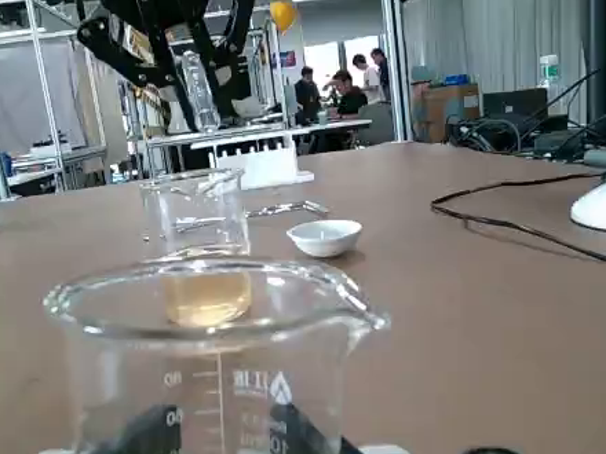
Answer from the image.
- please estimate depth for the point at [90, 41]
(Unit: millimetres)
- About 359mm.
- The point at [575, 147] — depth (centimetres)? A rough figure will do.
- Its depth is about 99cm.
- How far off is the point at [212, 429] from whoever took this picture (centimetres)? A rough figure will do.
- I'd say 11cm.
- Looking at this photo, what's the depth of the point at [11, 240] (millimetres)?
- Roughly 789mm.
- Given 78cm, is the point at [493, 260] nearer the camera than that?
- Yes
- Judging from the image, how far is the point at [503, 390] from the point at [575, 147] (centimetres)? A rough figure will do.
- I'd say 86cm.
